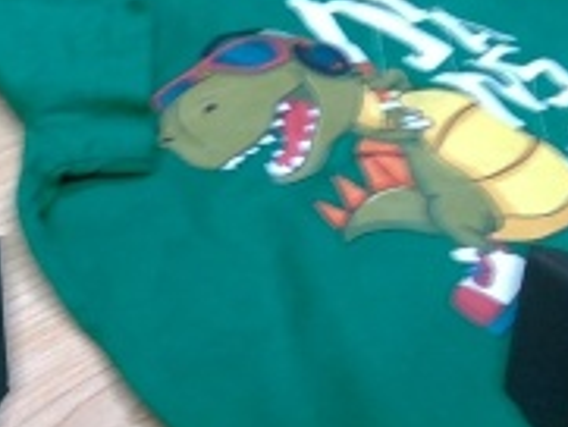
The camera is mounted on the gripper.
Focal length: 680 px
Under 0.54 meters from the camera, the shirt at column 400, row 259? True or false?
true

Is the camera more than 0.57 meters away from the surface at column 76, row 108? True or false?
false

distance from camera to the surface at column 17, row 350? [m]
Looks like 0.194 meters.

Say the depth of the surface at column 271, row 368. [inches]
Roughly 7.9 inches from the viewpoint.

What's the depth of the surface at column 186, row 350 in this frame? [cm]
20.1 centimeters or so.

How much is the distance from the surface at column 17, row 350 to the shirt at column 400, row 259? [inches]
It comes to 5.1 inches.

